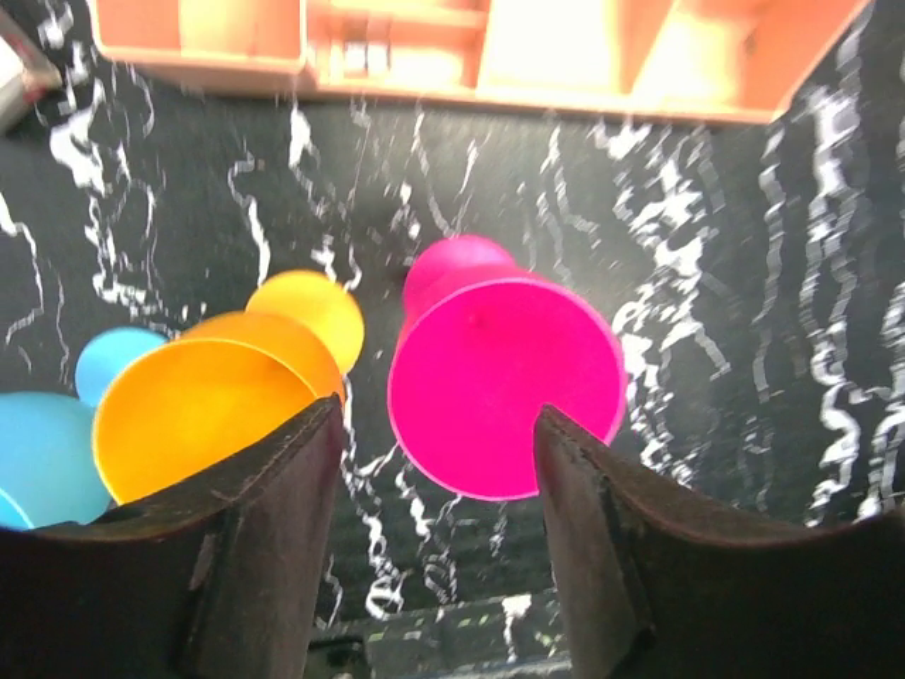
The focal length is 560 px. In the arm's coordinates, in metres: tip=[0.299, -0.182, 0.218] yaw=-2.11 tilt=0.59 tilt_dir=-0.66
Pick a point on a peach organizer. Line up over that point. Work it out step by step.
Peach organizer: pixel (702, 60)
Spot straight below the gripper: (424, 346)
Gap right in the image ≈ 0.164 m
Gap up in the image ≈ 0.127 m
Image right, in the arm's axes = (cos(yaw), sin(yaw)) = (cos(-2.11), sin(-2.11)) = (-0.513, -0.858)
Image up, in the arm's axes = (-sin(yaw), cos(yaw)) = (0.858, -0.513)
Move = gap right × image right + gap up × image up = 0.164 × (-0.513, -0.858) + 0.127 × (0.858, -0.513) = (0.025, -0.206) m
New position = tip + move = (0.299, -0.182) + (0.025, -0.206) = (0.324, -0.388) m
Length of the move = √(0.025² + (-0.206)²) = 0.208 m
Lined up already (within 0.02 m)? 0.208 ≥ 0.02, so no
